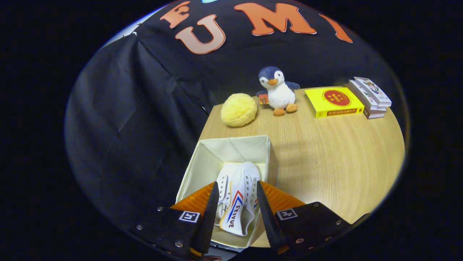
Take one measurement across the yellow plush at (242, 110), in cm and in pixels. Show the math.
True span: about 14.6 cm
Endpoints: (221, 110), (256, 110)
Span in the image = 256 - 221 = 35 px
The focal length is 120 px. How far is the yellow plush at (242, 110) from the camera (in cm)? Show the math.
Depth = focal length * true span / span in the image = 120 * 14.6 / 35 = 50.1 cm
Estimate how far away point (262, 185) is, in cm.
12.7
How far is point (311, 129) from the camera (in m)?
0.364
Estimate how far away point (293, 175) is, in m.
0.296
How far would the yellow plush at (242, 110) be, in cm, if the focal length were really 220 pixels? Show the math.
Depth = focal length * true span / span in the image = 220 * 14.6 / 35 = 91.8 cm
